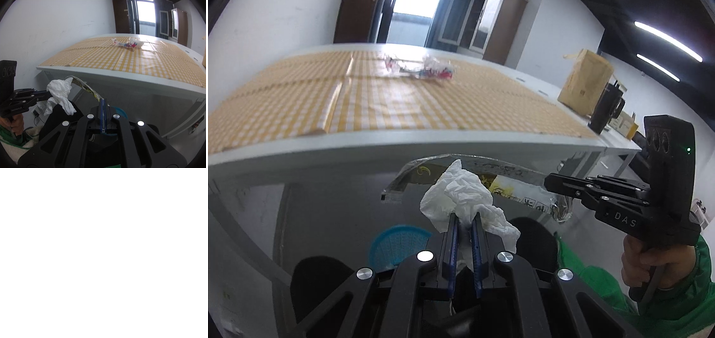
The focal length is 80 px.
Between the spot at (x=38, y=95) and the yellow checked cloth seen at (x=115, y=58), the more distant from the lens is the yellow checked cloth seen at (x=115, y=58).
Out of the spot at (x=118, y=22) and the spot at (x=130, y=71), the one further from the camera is the spot at (x=118, y=22).
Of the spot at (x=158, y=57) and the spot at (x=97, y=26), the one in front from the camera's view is the spot at (x=158, y=57).
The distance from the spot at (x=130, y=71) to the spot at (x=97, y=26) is 142.2 centimeters.
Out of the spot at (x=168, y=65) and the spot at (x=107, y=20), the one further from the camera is the spot at (x=107, y=20).
